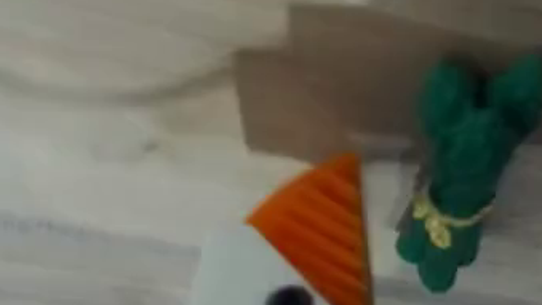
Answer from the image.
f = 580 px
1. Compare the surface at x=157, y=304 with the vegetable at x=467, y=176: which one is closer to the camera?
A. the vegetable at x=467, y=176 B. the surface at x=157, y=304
A
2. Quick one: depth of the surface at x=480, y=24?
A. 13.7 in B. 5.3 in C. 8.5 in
B
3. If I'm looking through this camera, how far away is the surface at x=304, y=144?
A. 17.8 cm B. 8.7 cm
A
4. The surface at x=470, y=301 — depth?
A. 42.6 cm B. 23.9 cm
B
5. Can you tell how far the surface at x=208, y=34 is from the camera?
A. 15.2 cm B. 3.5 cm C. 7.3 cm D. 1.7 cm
A
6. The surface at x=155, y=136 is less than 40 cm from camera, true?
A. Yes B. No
A
